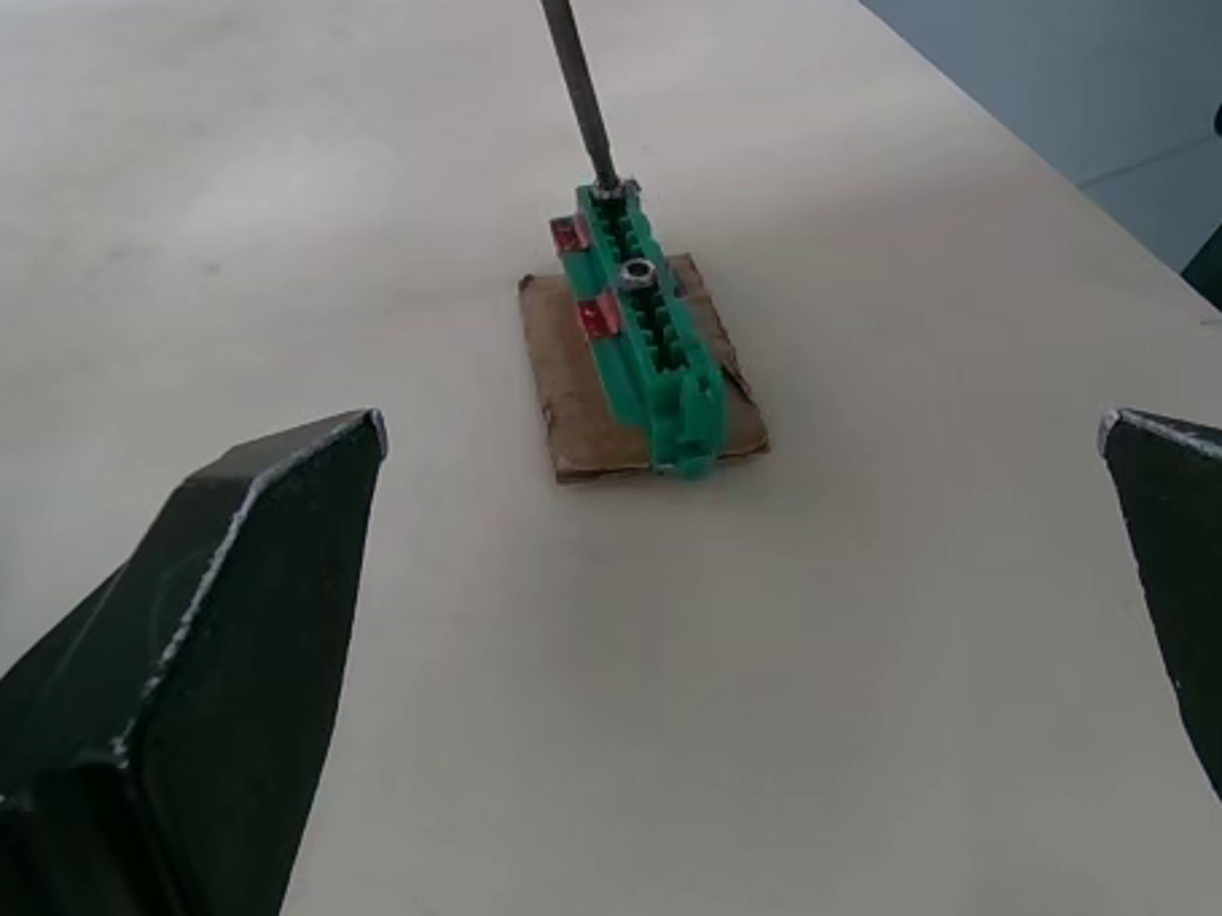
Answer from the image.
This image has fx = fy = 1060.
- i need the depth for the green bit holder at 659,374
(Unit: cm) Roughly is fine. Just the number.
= 13
